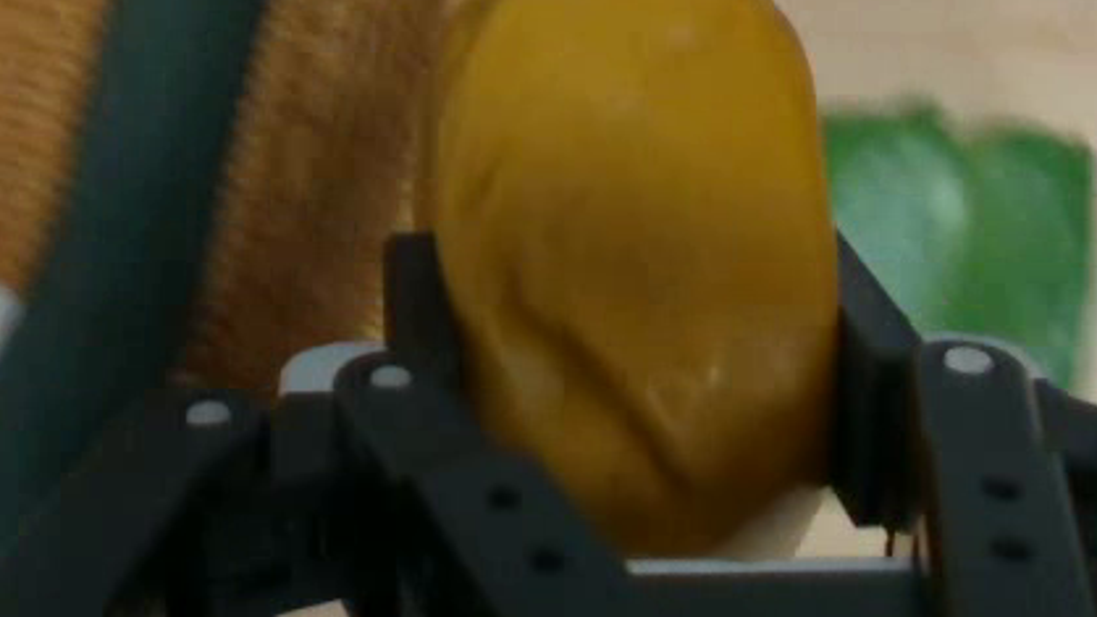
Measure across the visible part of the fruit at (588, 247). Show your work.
True span ≈ 4.1 cm
Opposite edges: (441, 270), (831, 212)
Span in the image = √((831 - 441)² + (270 - 212)²) = 394 px
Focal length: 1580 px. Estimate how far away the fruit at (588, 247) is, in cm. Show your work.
Depth = focal length × true span / span in the image = 1580 × 4.1 / 394 = 16.4 cm
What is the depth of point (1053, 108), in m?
0.344
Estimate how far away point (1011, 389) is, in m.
0.134
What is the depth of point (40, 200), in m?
0.380
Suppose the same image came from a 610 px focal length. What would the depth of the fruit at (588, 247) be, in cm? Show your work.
Depth = focal length × true span / span in the image = 610 × 4.1 / 394 = 6.3 cm
